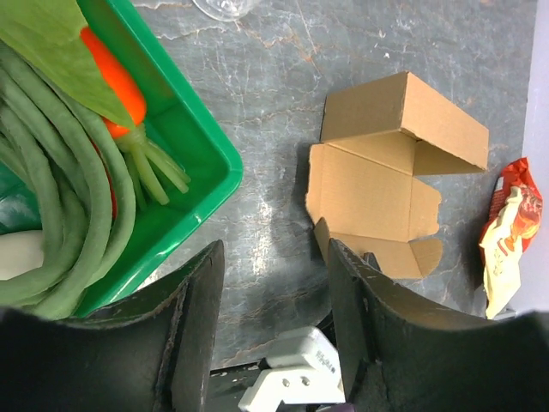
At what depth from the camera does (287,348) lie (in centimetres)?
22.9

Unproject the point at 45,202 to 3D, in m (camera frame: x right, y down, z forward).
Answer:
(-0.119, -0.002, 0.169)

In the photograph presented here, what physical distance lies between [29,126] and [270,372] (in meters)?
0.208

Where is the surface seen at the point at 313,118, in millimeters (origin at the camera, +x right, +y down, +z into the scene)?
(34, -90, 341)

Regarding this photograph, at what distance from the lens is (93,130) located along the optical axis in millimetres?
176

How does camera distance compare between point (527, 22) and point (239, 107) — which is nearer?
point (239, 107)

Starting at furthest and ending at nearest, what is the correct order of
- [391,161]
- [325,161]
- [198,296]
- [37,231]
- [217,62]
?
1. [391,161]
2. [325,161]
3. [217,62]
4. [37,231]
5. [198,296]

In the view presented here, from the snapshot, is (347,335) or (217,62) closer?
(347,335)

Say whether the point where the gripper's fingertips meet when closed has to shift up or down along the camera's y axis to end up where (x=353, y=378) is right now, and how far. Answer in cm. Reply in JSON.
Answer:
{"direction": "down", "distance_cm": 3.1}

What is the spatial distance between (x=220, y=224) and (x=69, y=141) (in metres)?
0.135

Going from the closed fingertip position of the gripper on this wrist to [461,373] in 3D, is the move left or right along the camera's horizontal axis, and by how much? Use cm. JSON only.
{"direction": "right", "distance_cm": 2.8}

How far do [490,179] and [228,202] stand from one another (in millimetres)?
547

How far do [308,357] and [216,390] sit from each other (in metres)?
0.118

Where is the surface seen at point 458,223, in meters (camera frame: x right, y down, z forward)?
(0.293, 0.028, 0.548)

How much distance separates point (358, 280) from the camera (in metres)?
0.099

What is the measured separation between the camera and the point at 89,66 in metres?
0.177

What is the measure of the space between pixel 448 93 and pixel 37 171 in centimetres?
52.9

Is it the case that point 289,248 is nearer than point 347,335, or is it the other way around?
point 347,335

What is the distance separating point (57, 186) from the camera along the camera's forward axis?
0.179 meters

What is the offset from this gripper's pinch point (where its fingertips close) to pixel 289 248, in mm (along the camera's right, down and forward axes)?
(12, 21, 181)

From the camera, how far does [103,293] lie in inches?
6.89

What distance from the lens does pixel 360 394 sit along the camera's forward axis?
9.0 centimetres

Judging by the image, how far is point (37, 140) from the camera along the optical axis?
178 mm

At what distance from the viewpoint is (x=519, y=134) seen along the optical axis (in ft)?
2.289

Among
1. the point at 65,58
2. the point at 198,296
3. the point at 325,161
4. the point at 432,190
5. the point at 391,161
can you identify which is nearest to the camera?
the point at 198,296

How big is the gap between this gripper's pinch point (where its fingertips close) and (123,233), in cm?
8.2

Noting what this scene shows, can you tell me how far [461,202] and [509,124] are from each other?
0.253 metres
